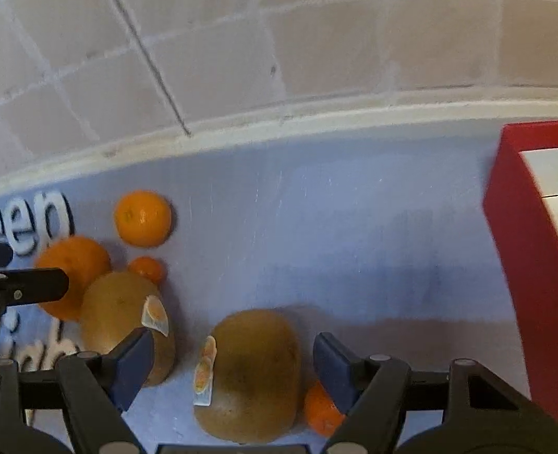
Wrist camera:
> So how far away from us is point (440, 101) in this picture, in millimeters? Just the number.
250
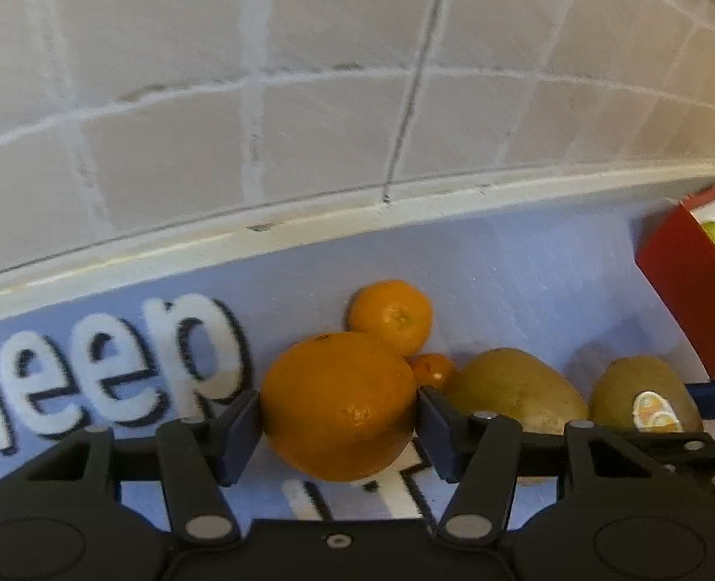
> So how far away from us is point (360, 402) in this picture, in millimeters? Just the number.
131
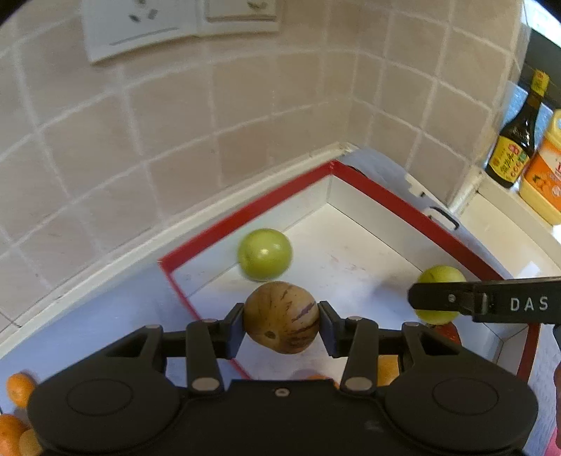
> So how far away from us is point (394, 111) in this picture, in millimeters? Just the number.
292
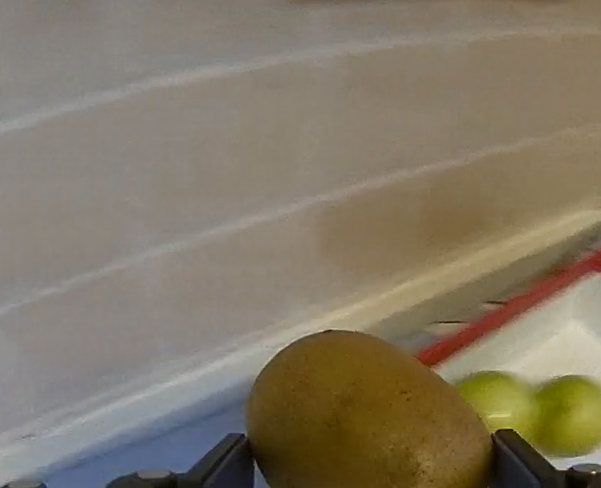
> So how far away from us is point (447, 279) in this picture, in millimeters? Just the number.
370
